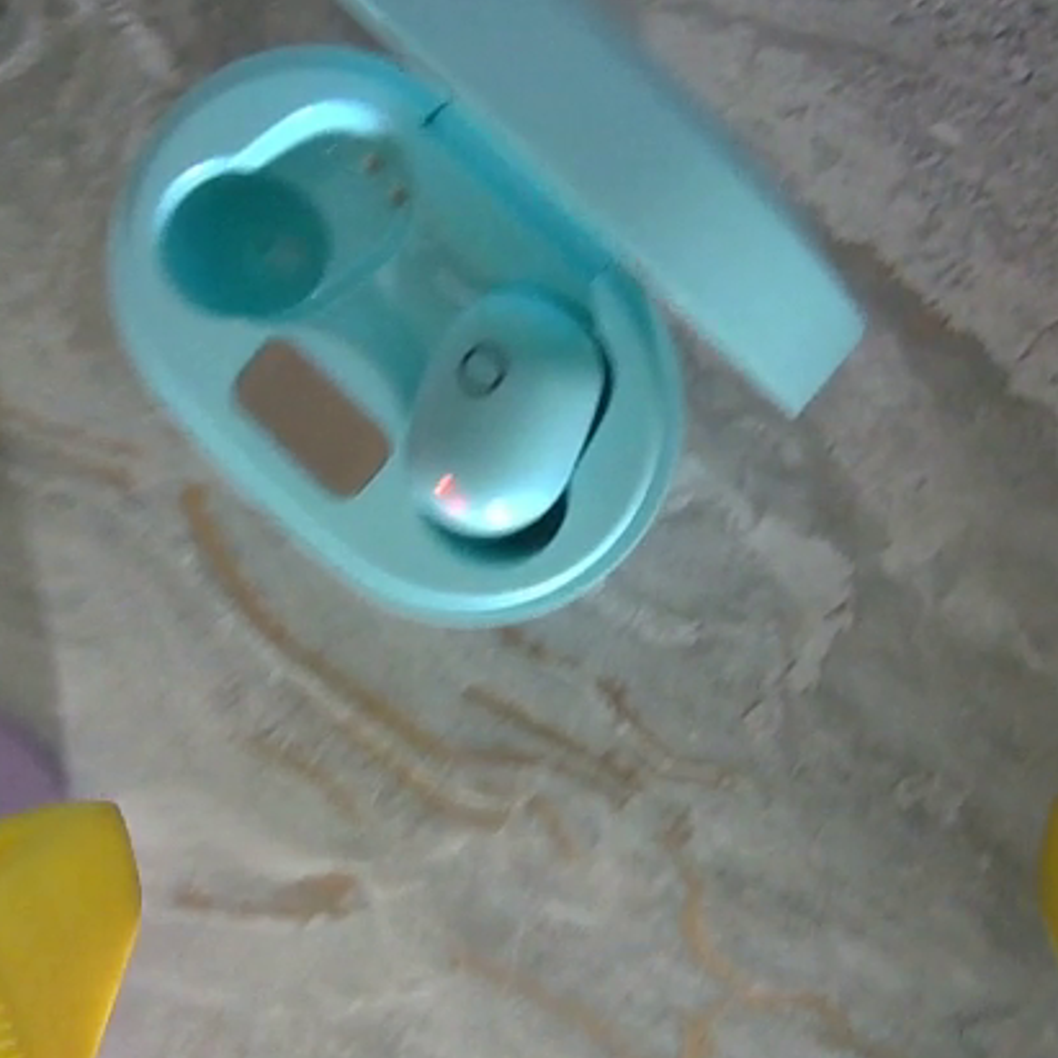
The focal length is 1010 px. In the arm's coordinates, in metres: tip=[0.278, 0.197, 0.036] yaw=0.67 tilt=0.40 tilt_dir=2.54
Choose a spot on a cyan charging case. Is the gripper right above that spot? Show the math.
Cyan charging case: pixel (325, 204)
Where the gripper would land: (609, 766)
Error right in the picture ≈ -0.023 m
Error up in the picture ≈ 0.059 m
Picture right, in the arm's axes = (cos(yaw), sin(yaw)) = (cos(0.67), sin(0.67)) = (0.784, 0.621)
Picture up, in the arm's axes = (-sin(yaw), cos(yaw)) = (-0.621, 0.784)
Move = error right × picture right + error up × picture up = -0.023 × (0.784, 0.621) + 0.059 × (-0.621, 0.784) = (-0.055, 0.032) m
New position = tip + move = (0.278, 0.197) + (-0.055, 0.032) = (0.223, 0.229) m
Distance to move = √((-0.055)² + 0.032²) = 0.064 m
Lined up (within 0.02 m)? 0.064 ≥ 0.02, so no
